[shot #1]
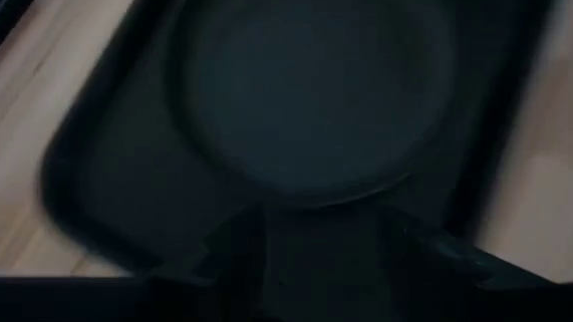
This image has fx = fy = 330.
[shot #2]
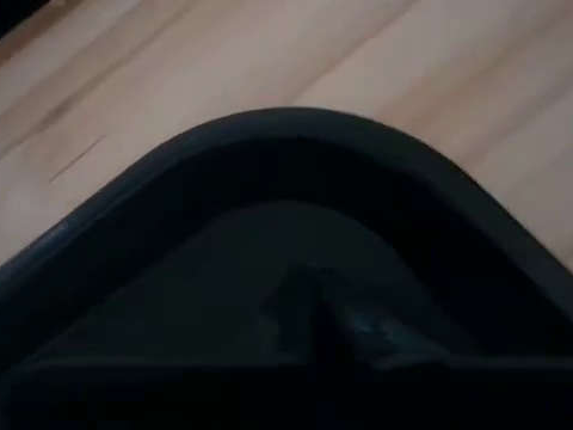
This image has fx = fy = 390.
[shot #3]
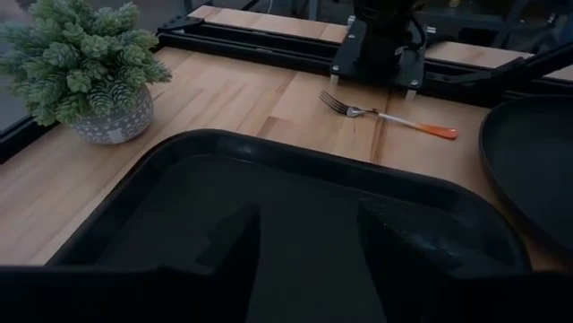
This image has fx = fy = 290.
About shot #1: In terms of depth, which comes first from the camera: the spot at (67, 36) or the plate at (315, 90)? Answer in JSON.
{"value": "plate at (315, 90)"}
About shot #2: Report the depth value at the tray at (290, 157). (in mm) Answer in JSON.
{"value_mm": 121}
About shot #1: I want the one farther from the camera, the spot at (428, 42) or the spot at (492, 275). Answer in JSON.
{"value": "spot at (428, 42)"}
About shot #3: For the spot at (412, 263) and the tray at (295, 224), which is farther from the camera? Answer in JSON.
{"value": "tray at (295, 224)"}
